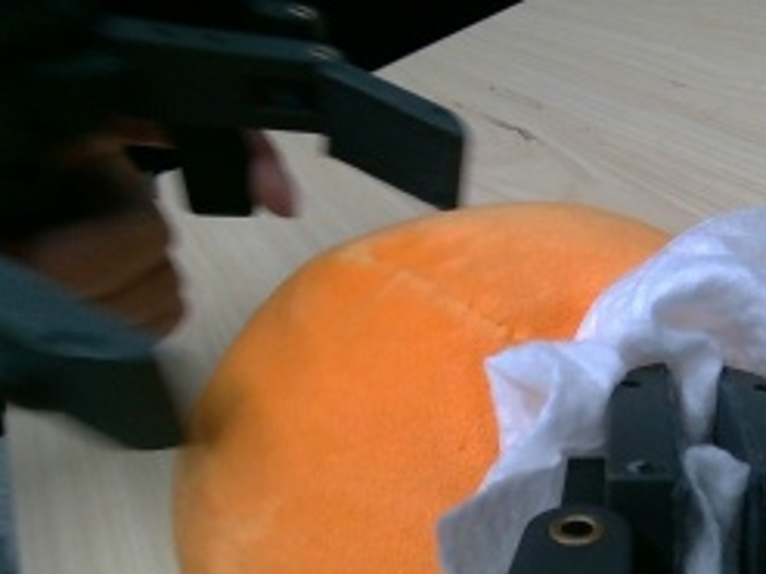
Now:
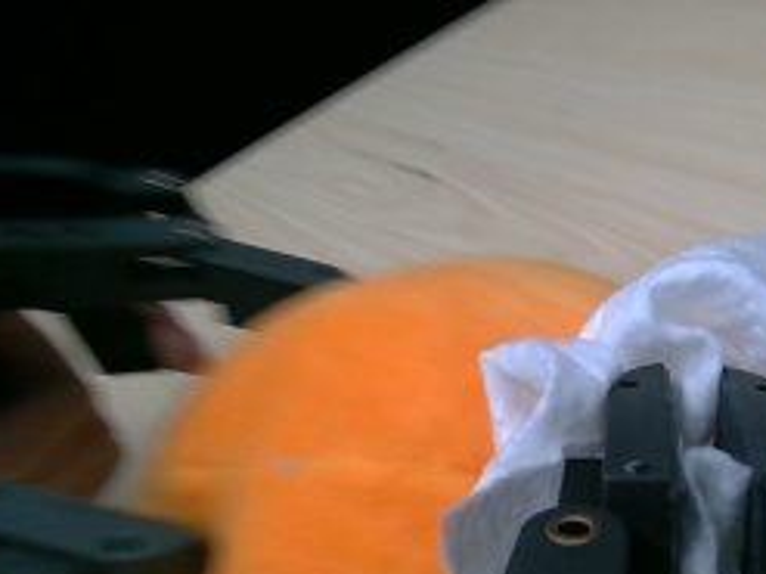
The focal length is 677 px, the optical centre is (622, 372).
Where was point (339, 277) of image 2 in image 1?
moved
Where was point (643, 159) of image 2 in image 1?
[762, 143]
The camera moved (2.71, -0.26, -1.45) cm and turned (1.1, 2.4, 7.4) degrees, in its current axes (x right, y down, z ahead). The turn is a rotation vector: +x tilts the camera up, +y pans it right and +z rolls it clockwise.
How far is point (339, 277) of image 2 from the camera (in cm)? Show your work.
Match in image 1: it moved, so can't triangulate
Estimated depth ~ 16.5 cm
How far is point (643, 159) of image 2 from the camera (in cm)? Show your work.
Match in image 1: (762, 143)
Lens distortion: small
Corrected for the turn = (762, 143) rotated by (-1.1, -2.4, -7.4) degrees = (703, 145)
Disparity in x = 703 - 643 = 60 px
Pixels from centre = 703 - 622 = 81 px
Depth = (focal length * move right - pixels from centre * move ahead) / disparity = (677 * 2.71 - 81 * (-1.45)) / 60 = (1834.67 - (-117.45)) / 60 = 1952.12 / 60 = 32.5 cm
